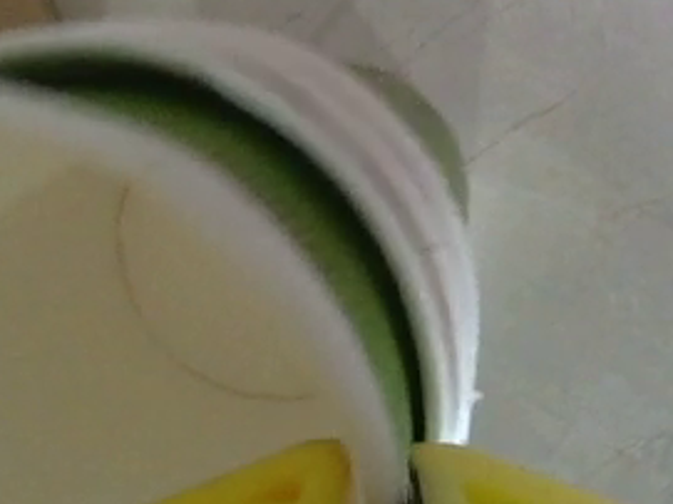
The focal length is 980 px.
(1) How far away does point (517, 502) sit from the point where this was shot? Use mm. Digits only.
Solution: 80
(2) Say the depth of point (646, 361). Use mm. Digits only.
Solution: 248
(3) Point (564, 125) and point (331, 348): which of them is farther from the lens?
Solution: point (564, 125)
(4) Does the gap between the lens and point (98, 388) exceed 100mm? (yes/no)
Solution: Yes.
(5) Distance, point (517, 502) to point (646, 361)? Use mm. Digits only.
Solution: 181
